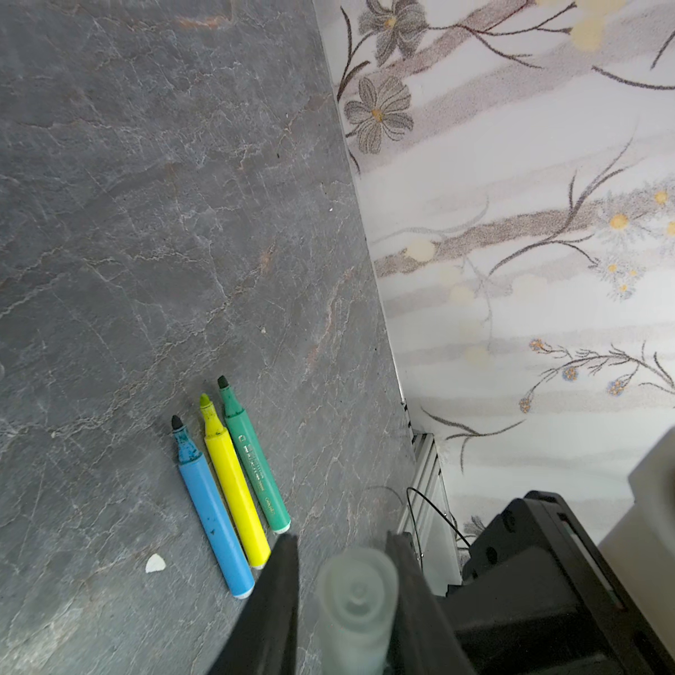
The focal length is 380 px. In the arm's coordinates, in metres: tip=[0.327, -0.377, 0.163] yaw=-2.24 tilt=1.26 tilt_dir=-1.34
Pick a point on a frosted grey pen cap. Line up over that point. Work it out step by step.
Frosted grey pen cap: pixel (372, 606)
Going straight down, the gripper lands at: (24, 530)
Gap right in the picture ~ -0.021 m (measured parallel to the ground, though from here the point appears right of the landing spot)
Gap up in the picture ~ -0.005 m
Picture right, in the arm's axes = (cos(yaw), sin(yaw)) = (cos(-2.24), sin(-2.24)) = (-0.620, -0.784)
Picture up, in the arm's axes = (-sin(yaw), cos(yaw)) = (0.784, -0.620)
Move = gap right * picture right + gap up * picture up = -0.021 * (-0.620, -0.784) + (-0.005) * (0.784, -0.620) = (0.009, 0.020) m
Goal = tip + move = (0.327, -0.377) + (0.009, 0.020) = (0.336, -0.357) m
Length of the move = sqrt(0.009**2 + 0.020**2) = 0.022 m
Lined up before the move (within 0.02 m)? 0.022 >= 0.02, so no
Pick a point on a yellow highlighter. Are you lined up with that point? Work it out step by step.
Yellow highlighter: pixel (217, 439)
Going straight down, the gripper lands at: (24, 530)
Gap right in the picture ~ 0.088 m
Gap up in the picture ~ 0.042 m
Picture right, in the arm's axes = (cos(yaw), sin(yaw)) = (cos(-2.24), sin(-2.24)) = (-0.620, -0.784)
Picture up, in the arm's axes = (-sin(yaw), cos(yaw)) = (0.784, -0.620)
Move = gap right * picture right + gap up * picture up = 0.088 * (-0.620, -0.784) + 0.042 * (0.784, -0.620) = (-0.022, -0.095) m
Goal = tip + move = (0.327, -0.377) + (-0.022, -0.095) = (0.305, -0.472) m
Length of the move = sqrt((-0.022)**2 + (-0.095)**2) = 0.098 m
Lined up (within 0.02 m)? 0.098 >= 0.02, so no
